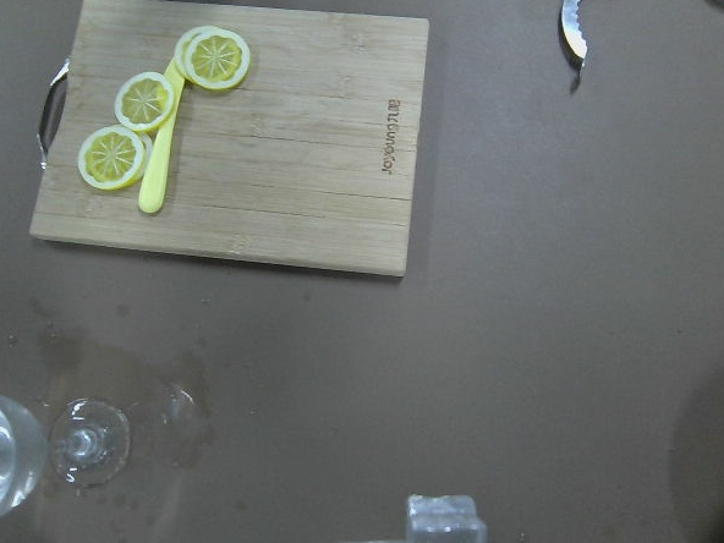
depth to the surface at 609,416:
0.451 meters.
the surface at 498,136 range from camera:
0.507 meters.
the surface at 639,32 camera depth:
0.521 meters.
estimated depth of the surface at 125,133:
0.499 meters.
